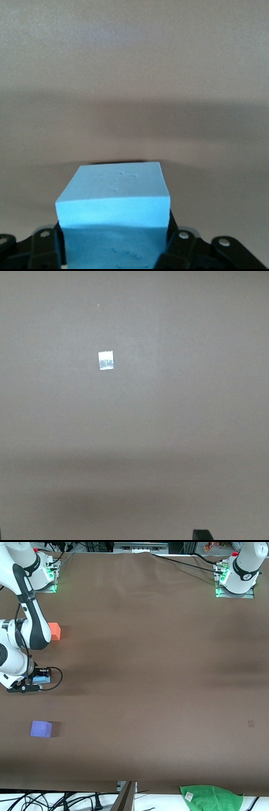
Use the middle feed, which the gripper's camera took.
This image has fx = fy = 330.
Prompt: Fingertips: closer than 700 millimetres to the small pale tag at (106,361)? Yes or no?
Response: Yes

